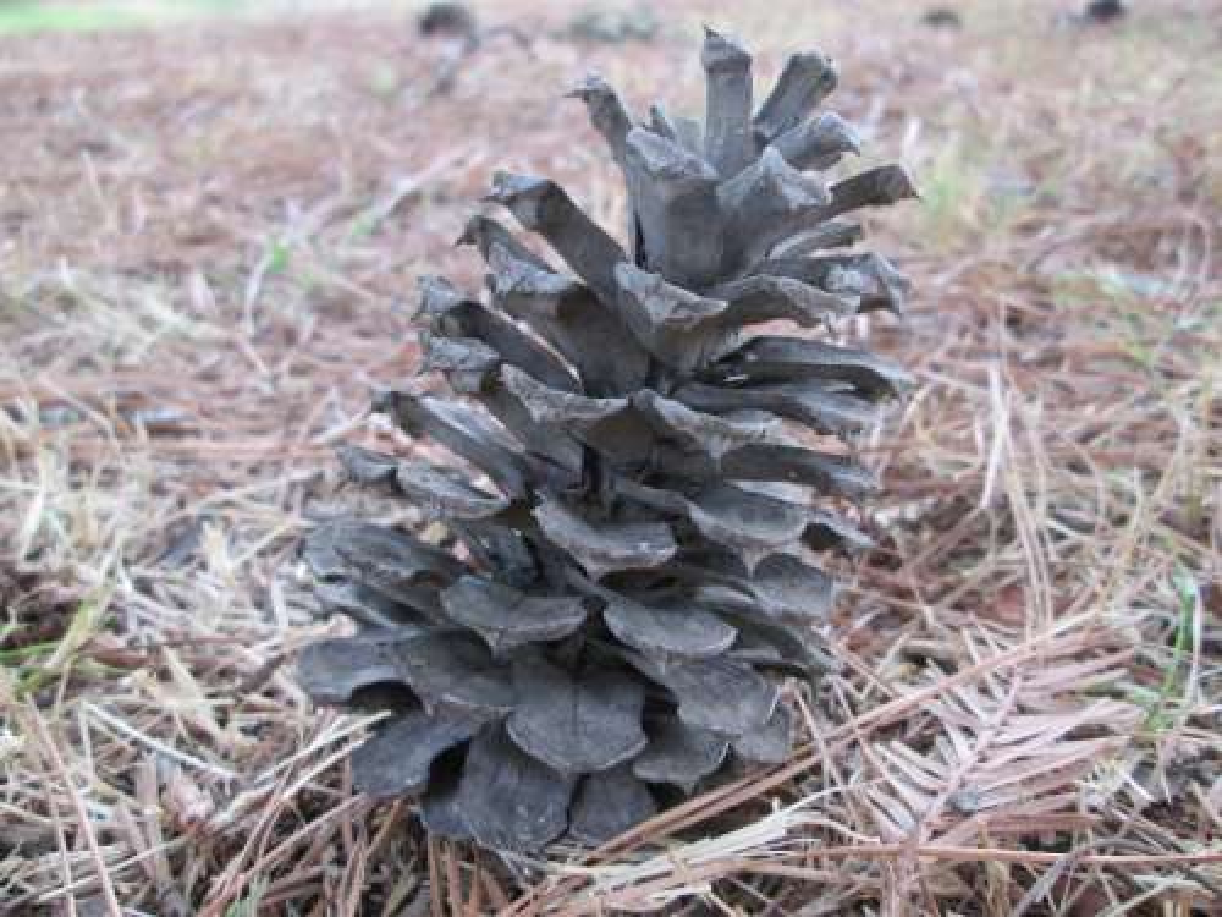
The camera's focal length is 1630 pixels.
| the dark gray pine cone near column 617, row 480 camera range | 217 millimeters. |
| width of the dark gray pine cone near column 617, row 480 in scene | 64 millimeters. |
